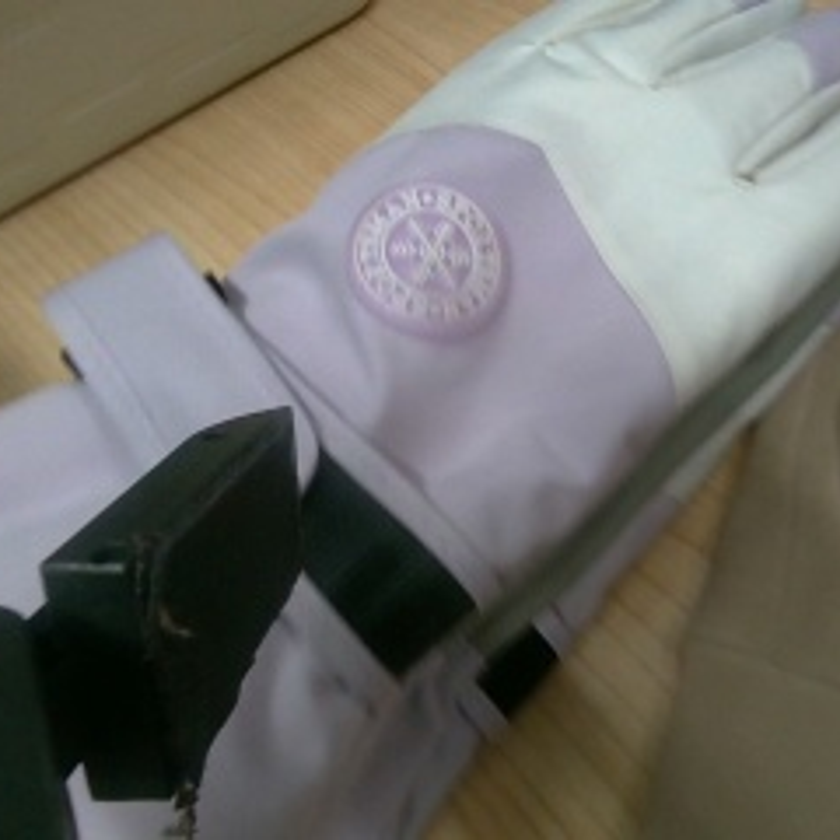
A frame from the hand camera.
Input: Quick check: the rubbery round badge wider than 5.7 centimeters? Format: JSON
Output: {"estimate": false}
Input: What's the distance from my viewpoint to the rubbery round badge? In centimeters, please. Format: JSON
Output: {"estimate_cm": 14.1}
